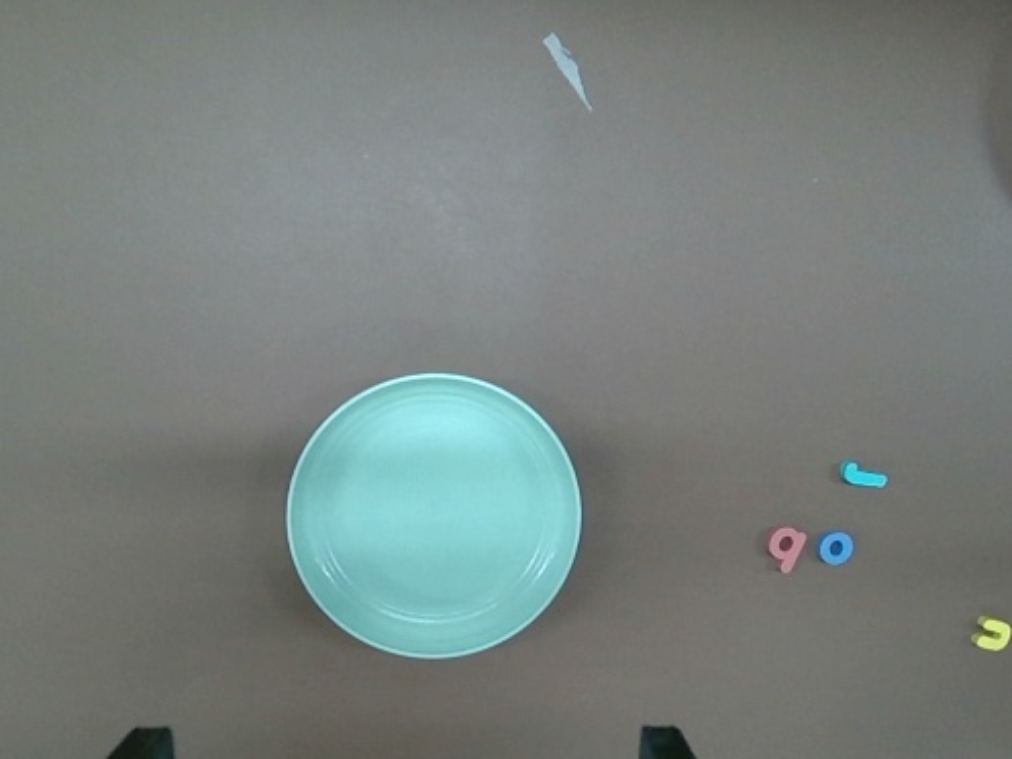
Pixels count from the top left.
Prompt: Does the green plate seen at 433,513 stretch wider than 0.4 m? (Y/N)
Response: N

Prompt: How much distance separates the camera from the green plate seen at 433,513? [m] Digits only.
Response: 0.555

